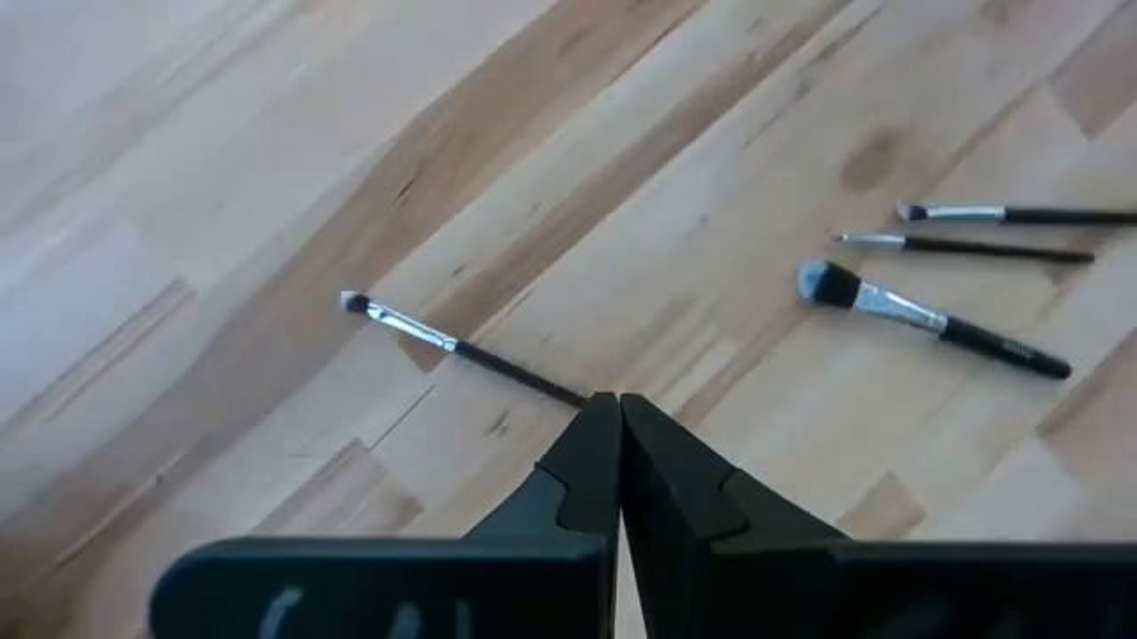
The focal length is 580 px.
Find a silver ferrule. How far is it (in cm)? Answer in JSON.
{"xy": [878, 302], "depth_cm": 26.9}
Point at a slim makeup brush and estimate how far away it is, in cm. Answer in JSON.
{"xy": [906, 242], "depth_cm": 27.6}
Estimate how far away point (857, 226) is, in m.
0.274
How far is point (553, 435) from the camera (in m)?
0.259
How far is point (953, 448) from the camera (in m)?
0.282
